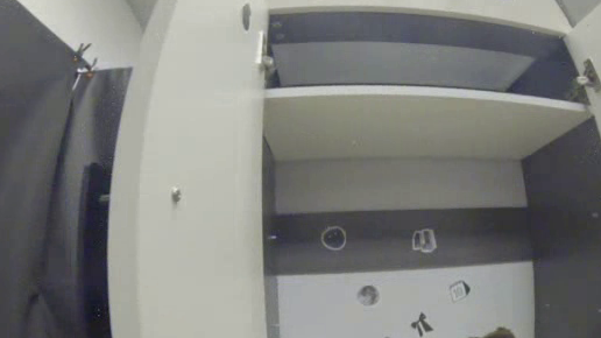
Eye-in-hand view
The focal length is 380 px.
Measured from the camera, the surface at (410, 220) is 674 millimetres away.
Between the surface at (136, 275) and the surface at (383, 318), the nearer to the camera turns out to be the surface at (136, 275).
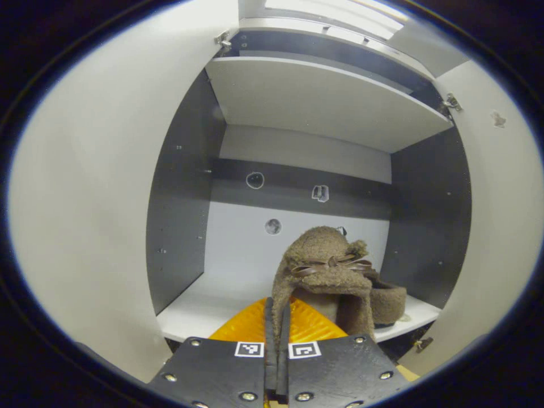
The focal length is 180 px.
Measured from the camera, the surface at (303, 141) is 369 millimetres away.
Between the surface at (381, 191) and the surface at (305, 81), the nearer to the camera turns out to be the surface at (305, 81).
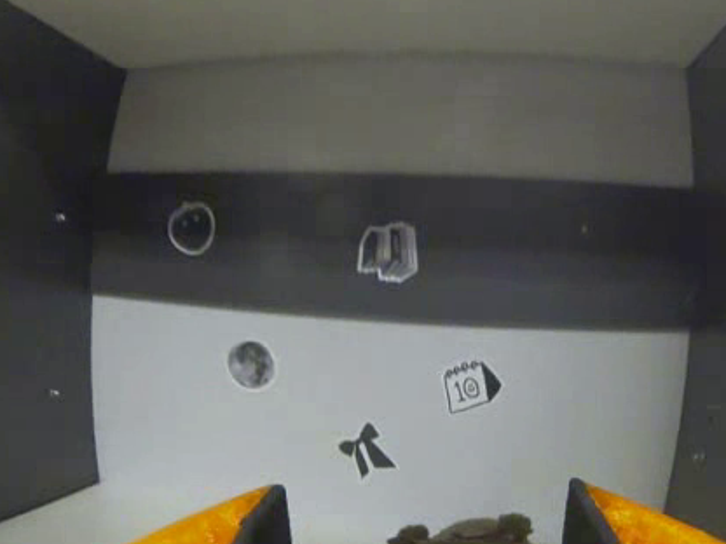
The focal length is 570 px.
Measured from the camera, the surface at (404, 201) is 407 millimetres away.
Between the surface at (695, 435) and the surface at (93, 429), the nearer to the camera turns out to be the surface at (695, 435).
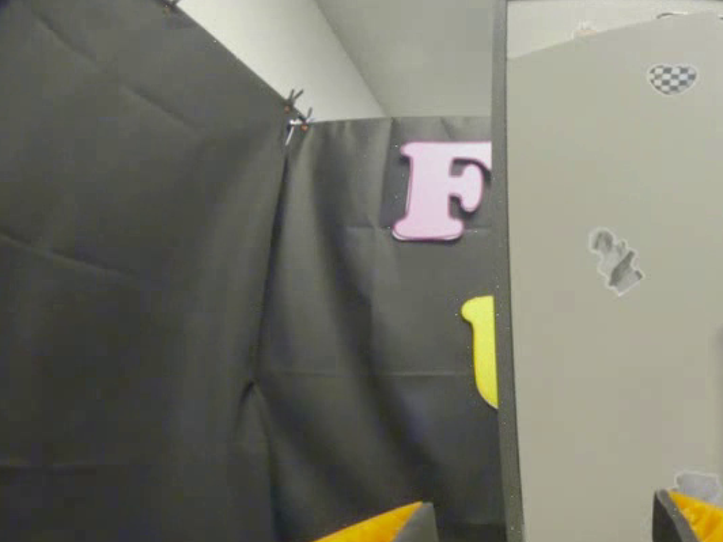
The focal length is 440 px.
Measured from the camera, the surface at (545, 472) is 331 millimetres away.
Between the surface at (243, 80) and the surface at (400, 443), the nearer to the camera turns out to be the surface at (400, 443).
